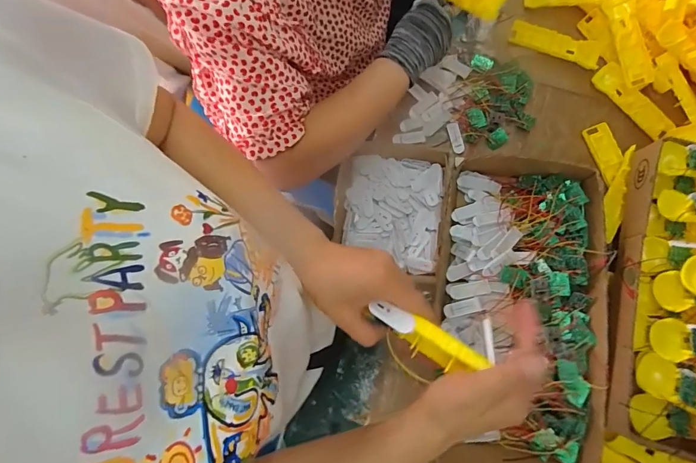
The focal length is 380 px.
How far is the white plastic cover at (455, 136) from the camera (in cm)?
67.5
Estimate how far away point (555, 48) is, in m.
0.677
